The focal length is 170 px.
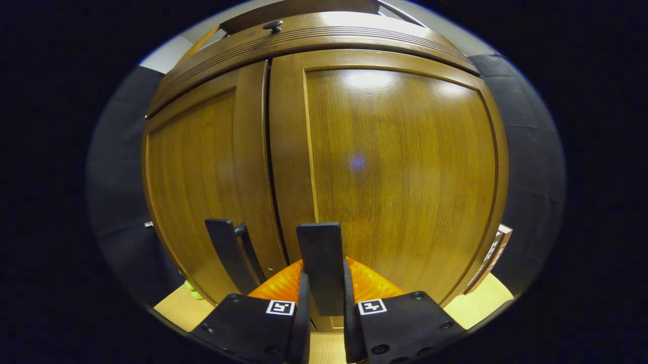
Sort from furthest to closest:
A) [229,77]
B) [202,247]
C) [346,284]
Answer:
[202,247] → [229,77] → [346,284]

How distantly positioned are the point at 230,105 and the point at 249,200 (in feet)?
0.352

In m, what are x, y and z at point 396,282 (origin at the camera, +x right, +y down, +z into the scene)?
(0.088, 0.135, 0.151)

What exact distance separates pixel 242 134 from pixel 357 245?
156 mm

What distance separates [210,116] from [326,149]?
13.2 centimetres

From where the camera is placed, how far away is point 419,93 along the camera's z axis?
4.25 inches

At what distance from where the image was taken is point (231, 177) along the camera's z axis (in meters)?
0.133

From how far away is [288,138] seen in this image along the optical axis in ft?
0.394

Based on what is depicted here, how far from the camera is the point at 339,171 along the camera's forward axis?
12.8 cm

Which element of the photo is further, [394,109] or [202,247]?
[202,247]

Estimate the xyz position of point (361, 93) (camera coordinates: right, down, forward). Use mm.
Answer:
(31, -89, 114)

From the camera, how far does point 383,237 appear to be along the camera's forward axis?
0.453 ft

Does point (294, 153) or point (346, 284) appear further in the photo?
point (294, 153)

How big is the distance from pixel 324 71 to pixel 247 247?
20.3cm

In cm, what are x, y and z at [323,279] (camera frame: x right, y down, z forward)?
(-0.1, 7.9, 10.1)

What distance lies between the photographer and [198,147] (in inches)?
5.11

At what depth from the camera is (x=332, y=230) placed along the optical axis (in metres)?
0.099

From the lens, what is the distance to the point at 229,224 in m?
0.104

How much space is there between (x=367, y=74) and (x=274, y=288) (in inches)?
8.14

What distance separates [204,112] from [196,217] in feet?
0.449

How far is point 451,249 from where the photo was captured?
137 millimetres

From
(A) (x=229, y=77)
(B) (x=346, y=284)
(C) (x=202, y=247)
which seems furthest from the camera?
(C) (x=202, y=247)

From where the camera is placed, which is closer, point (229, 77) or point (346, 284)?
point (346, 284)
